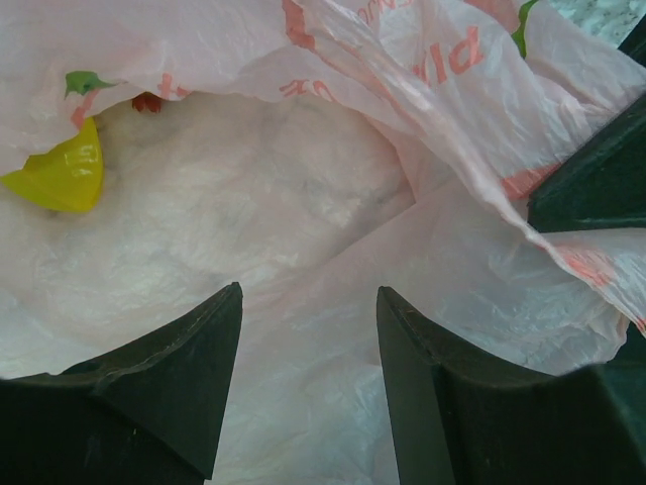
Pulling the yellow fruit near (60, 174) to centre it in the picture: is the leading edge its right or left side?
Right
Would the yellow fruit near (60, 174) be cut away before the middle if you cropped the photo bit by bit from its right side?
No
